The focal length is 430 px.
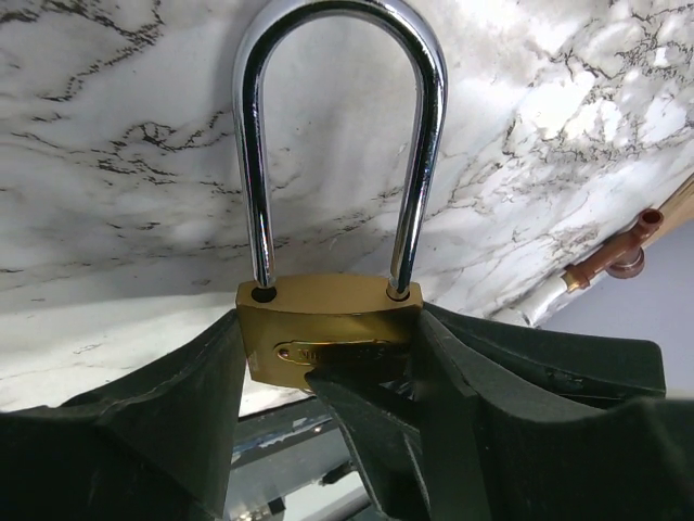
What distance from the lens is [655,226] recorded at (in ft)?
1.293

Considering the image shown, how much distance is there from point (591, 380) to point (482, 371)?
9.0 centimetres

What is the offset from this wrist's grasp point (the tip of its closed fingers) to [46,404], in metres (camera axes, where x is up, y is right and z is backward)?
(-0.033, -0.106, -0.007)

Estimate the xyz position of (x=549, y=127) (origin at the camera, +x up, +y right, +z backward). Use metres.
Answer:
(0.058, 0.084, -0.177)

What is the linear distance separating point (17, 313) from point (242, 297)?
59 mm

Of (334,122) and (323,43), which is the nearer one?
(323,43)

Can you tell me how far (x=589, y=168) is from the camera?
24.0 cm

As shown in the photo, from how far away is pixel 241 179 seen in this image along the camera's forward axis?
0.104m

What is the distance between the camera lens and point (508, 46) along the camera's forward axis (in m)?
0.124

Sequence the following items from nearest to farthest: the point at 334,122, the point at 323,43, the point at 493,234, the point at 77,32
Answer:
the point at 77,32 < the point at 323,43 < the point at 334,122 < the point at 493,234

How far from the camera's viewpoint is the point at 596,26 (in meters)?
0.138

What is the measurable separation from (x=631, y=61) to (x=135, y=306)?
207mm

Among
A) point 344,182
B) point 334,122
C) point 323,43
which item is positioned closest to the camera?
point 323,43

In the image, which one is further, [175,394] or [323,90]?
[323,90]

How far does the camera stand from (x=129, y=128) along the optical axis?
3.44 inches

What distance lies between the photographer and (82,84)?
0.250 feet

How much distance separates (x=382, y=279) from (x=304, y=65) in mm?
69

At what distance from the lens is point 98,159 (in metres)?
0.089

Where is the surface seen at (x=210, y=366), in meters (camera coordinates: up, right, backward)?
(-0.023, -0.032, -0.096)

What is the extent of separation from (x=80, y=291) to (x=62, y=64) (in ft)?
0.221

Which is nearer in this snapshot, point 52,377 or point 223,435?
point 223,435

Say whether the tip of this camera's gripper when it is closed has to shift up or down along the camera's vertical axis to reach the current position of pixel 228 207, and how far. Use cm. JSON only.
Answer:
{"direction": "up", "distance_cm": 3.5}

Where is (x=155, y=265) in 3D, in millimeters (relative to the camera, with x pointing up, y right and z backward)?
(0, -57, -125)

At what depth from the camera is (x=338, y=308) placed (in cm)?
12.7

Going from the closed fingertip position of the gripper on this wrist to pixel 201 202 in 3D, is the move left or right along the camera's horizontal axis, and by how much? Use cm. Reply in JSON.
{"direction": "left", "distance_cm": 3.4}

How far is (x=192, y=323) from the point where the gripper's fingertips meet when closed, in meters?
0.056

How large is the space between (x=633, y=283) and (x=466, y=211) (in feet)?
1.915
